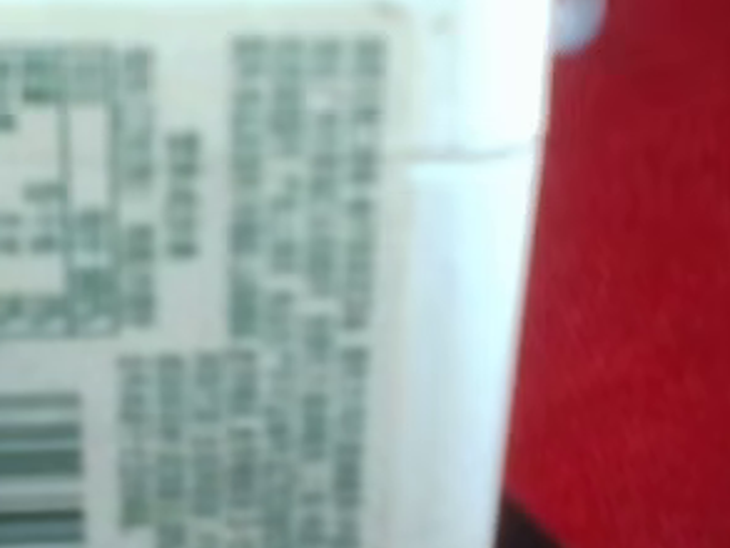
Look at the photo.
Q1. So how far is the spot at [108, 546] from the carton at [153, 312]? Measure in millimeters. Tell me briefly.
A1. 16 mm or so.

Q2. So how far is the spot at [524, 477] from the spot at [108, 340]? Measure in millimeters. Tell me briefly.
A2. 242 mm or so.

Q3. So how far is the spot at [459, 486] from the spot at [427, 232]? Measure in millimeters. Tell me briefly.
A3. 18 mm or so.

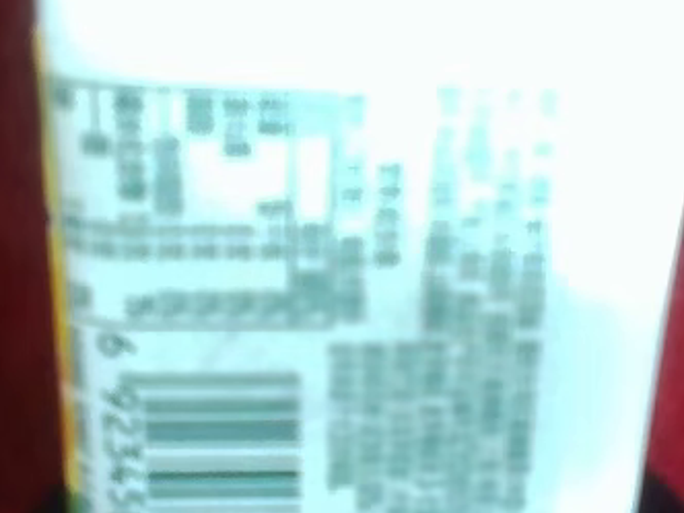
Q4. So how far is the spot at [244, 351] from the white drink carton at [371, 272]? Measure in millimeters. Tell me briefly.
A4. 10 mm or so.

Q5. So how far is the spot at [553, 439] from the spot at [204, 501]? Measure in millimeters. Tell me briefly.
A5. 25 mm or so.

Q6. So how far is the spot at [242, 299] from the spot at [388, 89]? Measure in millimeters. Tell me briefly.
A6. 17 mm or so.

